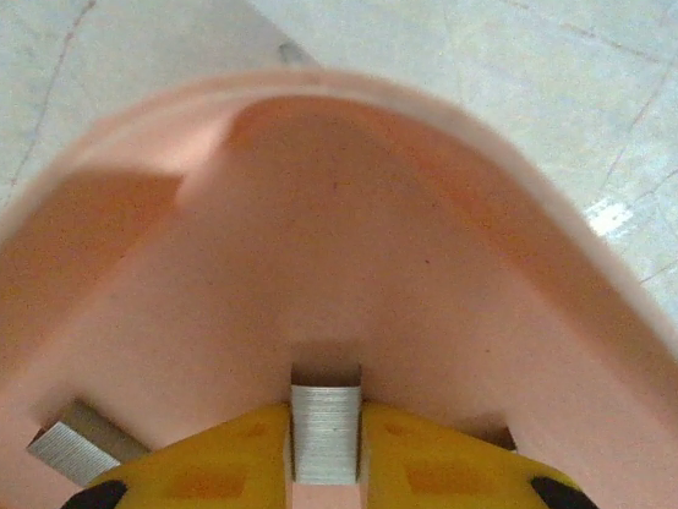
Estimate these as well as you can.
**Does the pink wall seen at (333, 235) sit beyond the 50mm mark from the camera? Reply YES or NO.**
YES

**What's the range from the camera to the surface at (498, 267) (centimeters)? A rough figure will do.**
It's about 8cm away.

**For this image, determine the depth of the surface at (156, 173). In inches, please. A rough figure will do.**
I'd say 3in.

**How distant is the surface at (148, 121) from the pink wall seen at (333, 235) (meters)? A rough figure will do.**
My estimate is 0.03m.

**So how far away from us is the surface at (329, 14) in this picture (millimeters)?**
Close to 63mm.

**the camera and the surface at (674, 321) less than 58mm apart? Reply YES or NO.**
NO

